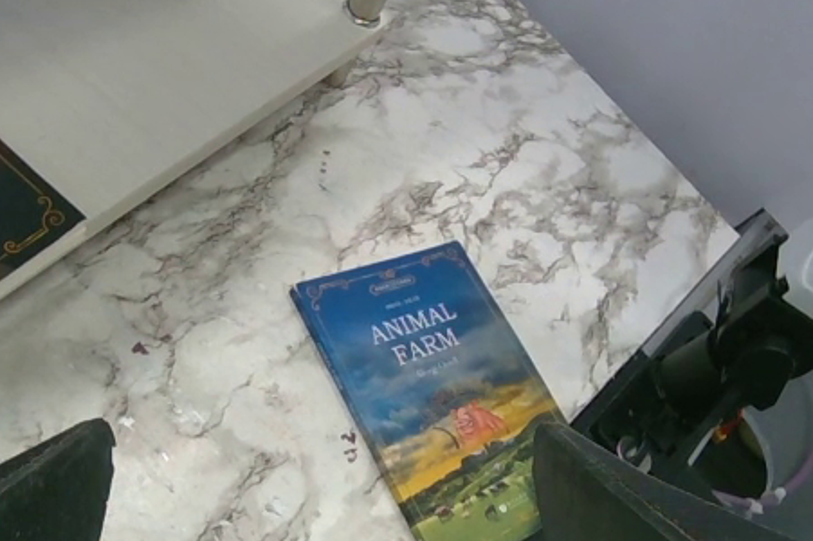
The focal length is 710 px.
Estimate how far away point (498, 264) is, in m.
0.562
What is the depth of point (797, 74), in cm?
66.3
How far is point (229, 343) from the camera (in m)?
0.435
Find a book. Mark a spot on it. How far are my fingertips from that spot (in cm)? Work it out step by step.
Where the fingertips would meet: pixel (321, 439), depth ≈ 14.9 cm
Book: pixel (442, 386), depth ≈ 47.2 cm
Ahead = object depth − fingertip depth = 47.2 − 14.9 = 32.3 cm
Right of the fingertips ≈ 6.6 cm
Down from the fingertips ≈ 0.6 cm
Straight-line distance = √(ahead² + right² + down²) = √(32.3² + 6.6² + 0.6²) = 33.0 cm
